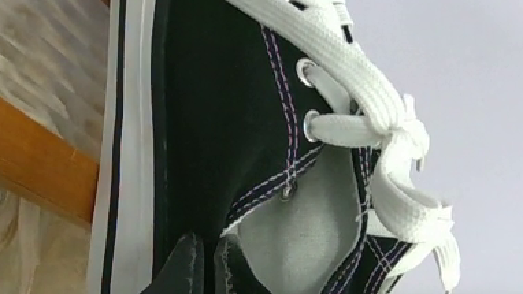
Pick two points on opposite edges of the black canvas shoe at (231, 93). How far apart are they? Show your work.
Actual span ≈ 9.3 cm
Opposite edges: (109, 84), (412, 107)
Span in pixels = √((412 - 109)² + (107 - 84)²) = 304 px
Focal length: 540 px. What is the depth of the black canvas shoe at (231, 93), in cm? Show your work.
Distance = focal length · actual span / span in pixels = 540 · 9.3 / 304 = 16.5 cm
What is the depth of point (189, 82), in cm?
16.2
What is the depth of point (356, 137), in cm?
15.7
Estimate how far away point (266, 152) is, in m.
0.15
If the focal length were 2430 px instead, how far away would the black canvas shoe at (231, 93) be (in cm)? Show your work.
Distance = focal length · actual span / span in pixels = 2430 · 9.3 / 304 = 74.3 cm
